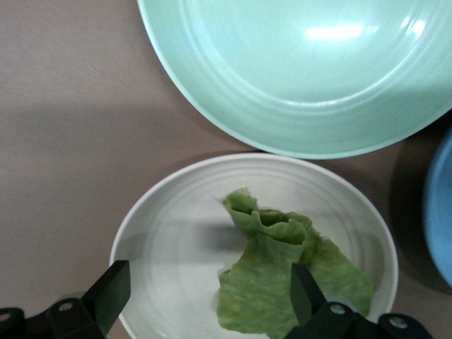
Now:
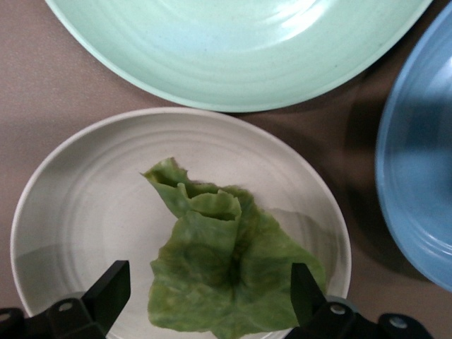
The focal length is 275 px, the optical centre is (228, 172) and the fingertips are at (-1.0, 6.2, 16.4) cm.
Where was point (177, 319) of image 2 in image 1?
[243, 323]
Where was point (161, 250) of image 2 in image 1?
[233, 266]
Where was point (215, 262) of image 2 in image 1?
[281, 277]
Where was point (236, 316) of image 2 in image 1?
[293, 322]
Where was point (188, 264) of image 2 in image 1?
[255, 278]
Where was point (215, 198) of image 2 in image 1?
[287, 226]
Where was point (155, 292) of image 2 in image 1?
[222, 299]
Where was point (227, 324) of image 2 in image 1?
[284, 328]
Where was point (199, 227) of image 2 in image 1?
[268, 248]
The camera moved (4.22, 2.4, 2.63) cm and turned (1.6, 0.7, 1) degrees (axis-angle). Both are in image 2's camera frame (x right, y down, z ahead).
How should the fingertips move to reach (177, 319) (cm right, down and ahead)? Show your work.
In image 1: (243, 323)
Lens distortion: small
Without the rotation = (243, 323) rotated by (-1.6, -0.7, -1) degrees = (243, 333)
Parallax in x = 243 - 177 = 66 px
Pixels from centre = 243 - 228 = 15 px
Depth = (focal length * move right - pixels from centre * move ahead) / parallax = (275 * 4.22 - 15 * 2.63) / 66 = (1160.5 - 39.45) / 66 = 1121.05 / 66 = 17.0 cm
Right of the camera = (x - centre x) * depth / focal length = (177 - 228) * 17.0 / 275 = -3.2 cm
Down from the camera = (y - centre y) * depth / focal length = (319 - 172) * 17.0 / 275 = 9.1 cm
Offset = (right, down, depth) - fingertips = (-3.2, 9.1, 17.0) - (-1.0, 6.2, 16.4) = (-2.2, 2.9, 0.6) cm
Between the fingers? no
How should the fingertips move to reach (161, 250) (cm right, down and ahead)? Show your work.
In image 1: (233, 266)
Lens distortion: small
Without the rotation = (233, 266) rotated by (-1.6, -0.7, -1) degrees = (231, 275)
Parallax in x = 231 - 161 = 70 px
Pixels from centre = 231 - 228 = 3 px
Depth = (focal length * move right - pixels from centre * move ahead) / parallax = (275 * 4.22 - 3 * 2.63) / 70 = (1160.5 - 7.89) / 70 = 1152.61 / 70 = 16.5 cm
Right of the camera = (x - centre x) * depth / focal length = (161 - 228) * 16.5 / 275 = -4.0 cm
Down from the camera = (y - centre y) * depth / focal length = (250 - 172) * 16.5 / 275 = 4.7 cm
Offset = (right, down, depth) - fingertips = (-4.0, 4.7, 16.5) - (-1.0, 6.2, 16.4) = (-3.0, -1.5, 0.1) cm
Between the fingers? maybe
